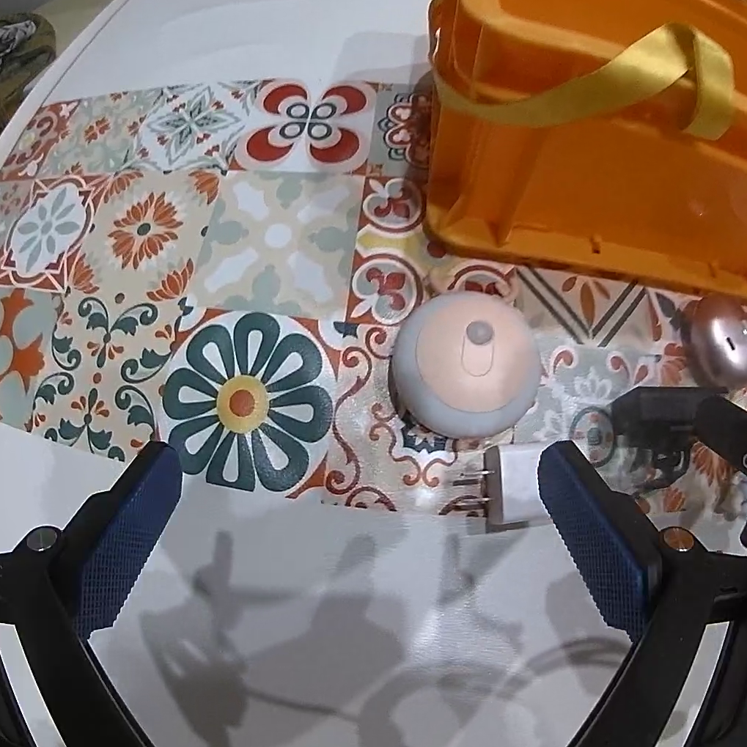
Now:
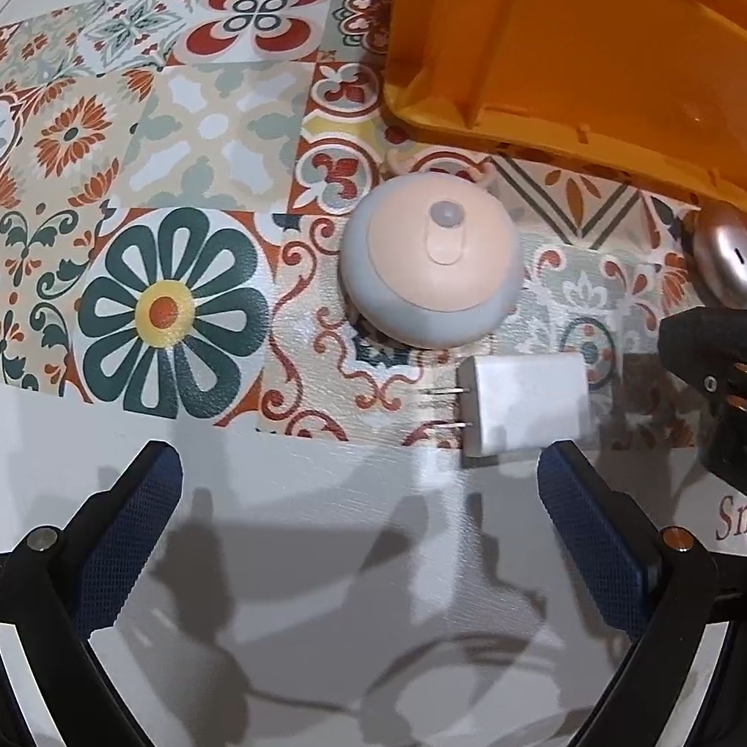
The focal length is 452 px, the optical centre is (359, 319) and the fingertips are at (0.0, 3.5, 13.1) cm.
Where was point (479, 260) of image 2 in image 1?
[504, 371]
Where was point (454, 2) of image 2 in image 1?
[488, 142]
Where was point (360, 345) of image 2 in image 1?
[407, 435]
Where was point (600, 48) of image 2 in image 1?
[611, 180]
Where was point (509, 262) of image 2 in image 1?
[529, 369]
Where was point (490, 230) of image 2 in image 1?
[514, 344]
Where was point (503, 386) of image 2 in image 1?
[521, 469]
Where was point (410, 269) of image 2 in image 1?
[450, 378]
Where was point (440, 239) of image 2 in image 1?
[474, 354]
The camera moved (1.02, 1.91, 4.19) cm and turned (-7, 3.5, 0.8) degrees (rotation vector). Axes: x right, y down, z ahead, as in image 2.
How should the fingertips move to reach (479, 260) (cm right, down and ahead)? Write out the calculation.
Match in image 1: (504, 371)
Lens distortion: too large to triangulate
Depth by eye ~ 15.5 cm
Right of the camera = (x - centre x) * depth / focal length = (479 - 359) * 15.5 / 452 = 4.1 cm
Down from the camera = (y - centre y) * depth / focal length = (260 - 319) * 15.5 / 452 = -2.0 cm
Offset = (right, down, depth) - fingertips = (4.1, -2.0, 15.5) - (0.0, 3.5, 13.1) = (4.1, -5.5, 2.4) cm
Would closing now pinch that exact spot? no
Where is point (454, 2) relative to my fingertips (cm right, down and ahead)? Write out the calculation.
Match in image 1: (488, 142)
Lens distortion: too large to triangulate
Depth by eye ~ 13.8 cm
Right of the camera ~ 3.6 cm
Down from the camera ~ -12.1 cm
Offset = (right, down, depth) - fingertips = (3.6, -12.1, 13.8) - (0.0, 3.5, 13.1) = (3.6, -15.6, 0.7) cm
Would closing now pinch that exact spot? no
